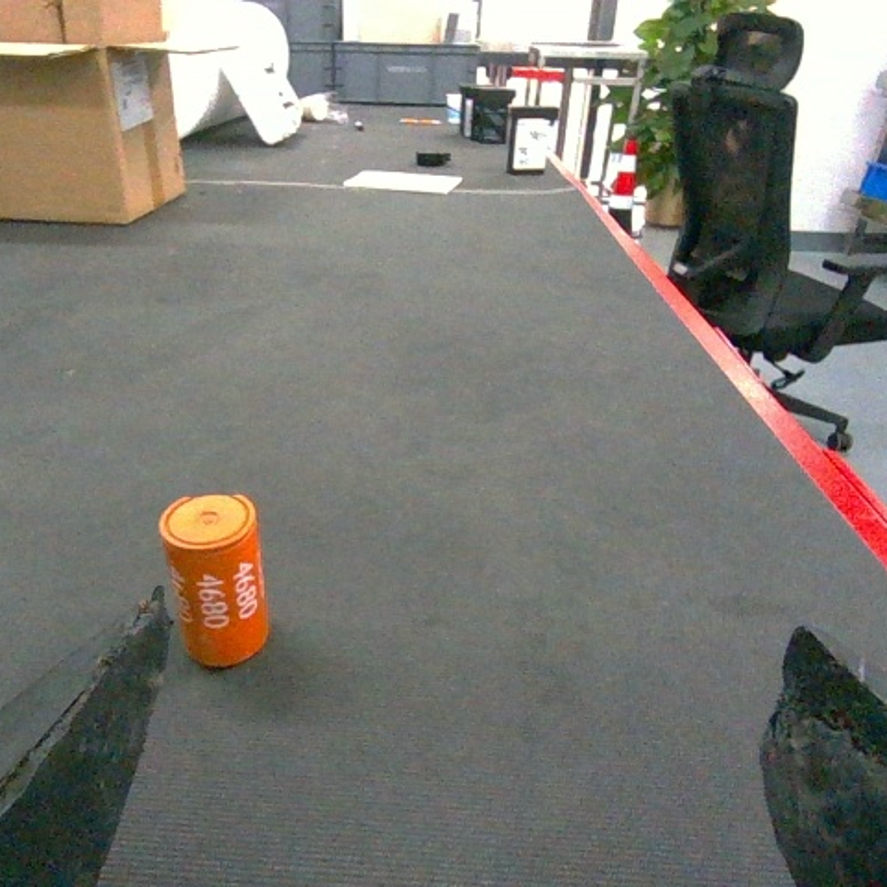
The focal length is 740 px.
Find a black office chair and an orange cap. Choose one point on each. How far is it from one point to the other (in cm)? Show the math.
Black office chair: at (754, 222), depth ≈ 180.7 cm
Orange cap: at (215, 579), depth ≈ 34.9 cm
Difference in the image plane ≈ 118.3 cm
Depth difference = 180.7 − 34.9 = 145.8 cm
Straight-line distance = √(difference in the image plane² + depth difference²) = √(118.3² + 145.8²) = 187.8 cm
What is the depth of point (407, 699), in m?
0.369
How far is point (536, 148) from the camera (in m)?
1.557
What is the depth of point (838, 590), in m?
0.447
